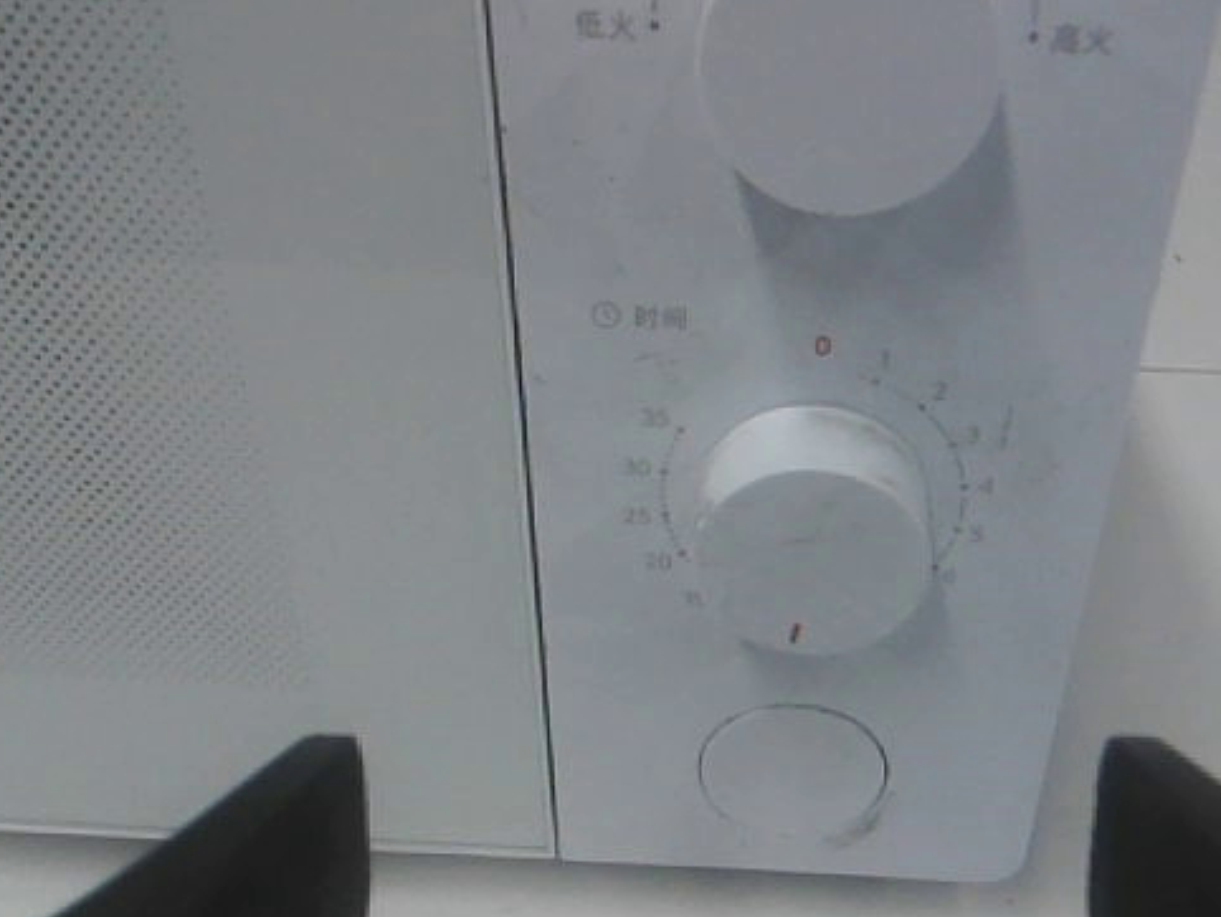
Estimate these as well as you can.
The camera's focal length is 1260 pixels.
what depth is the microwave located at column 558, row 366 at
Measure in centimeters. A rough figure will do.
Approximately 19 centimeters.
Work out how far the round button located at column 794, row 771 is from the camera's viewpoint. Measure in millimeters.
Looks like 239 millimeters.
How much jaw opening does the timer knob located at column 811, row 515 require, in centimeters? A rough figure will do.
Around 3 centimeters, I'd say.
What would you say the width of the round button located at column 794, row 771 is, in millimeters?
It measures about 35 millimeters.
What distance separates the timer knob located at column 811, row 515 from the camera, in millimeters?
That's 185 millimeters.
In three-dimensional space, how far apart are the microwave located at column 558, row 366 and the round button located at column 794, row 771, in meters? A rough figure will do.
Close to 0.09 meters.
